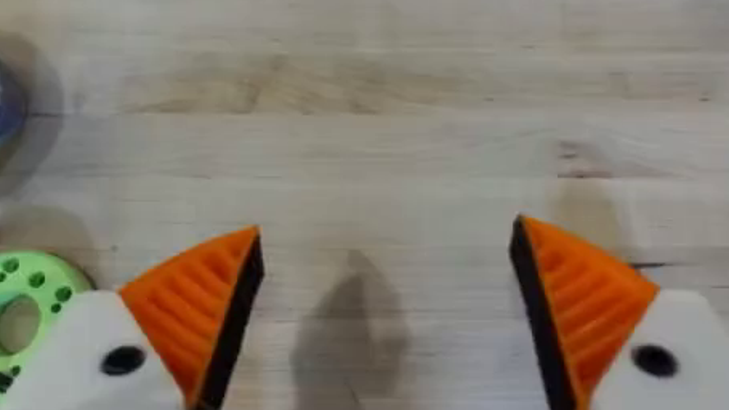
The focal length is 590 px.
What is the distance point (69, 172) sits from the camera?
1.282 feet

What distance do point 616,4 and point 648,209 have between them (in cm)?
15.3

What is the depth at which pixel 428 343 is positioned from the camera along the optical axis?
1.174 ft

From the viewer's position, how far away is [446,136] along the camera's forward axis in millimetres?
393

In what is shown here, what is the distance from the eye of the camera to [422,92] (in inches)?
15.85

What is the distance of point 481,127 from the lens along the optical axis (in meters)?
0.40

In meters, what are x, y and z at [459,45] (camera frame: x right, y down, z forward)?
(0.067, -0.112, 0.412)

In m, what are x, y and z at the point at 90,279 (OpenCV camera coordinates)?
(-0.172, 0.047, 0.371)

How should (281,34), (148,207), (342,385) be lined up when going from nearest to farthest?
(342,385) < (148,207) < (281,34)

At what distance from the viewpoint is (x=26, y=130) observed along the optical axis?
1.312ft

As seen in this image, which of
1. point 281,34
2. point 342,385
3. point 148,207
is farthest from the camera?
point 281,34

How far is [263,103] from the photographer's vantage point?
0.40 m

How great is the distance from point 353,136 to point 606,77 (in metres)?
0.18

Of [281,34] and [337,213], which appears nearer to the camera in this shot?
[337,213]

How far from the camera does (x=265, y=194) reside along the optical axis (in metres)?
0.39

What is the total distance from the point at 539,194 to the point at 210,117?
0.23m

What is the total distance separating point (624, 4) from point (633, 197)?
14.6 centimetres

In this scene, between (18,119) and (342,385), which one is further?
(18,119)

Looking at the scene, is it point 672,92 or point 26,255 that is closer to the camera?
point 26,255

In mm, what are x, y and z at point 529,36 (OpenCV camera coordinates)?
(117, -120, 413)

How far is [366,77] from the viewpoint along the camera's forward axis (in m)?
0.41

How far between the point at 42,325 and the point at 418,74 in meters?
0.28
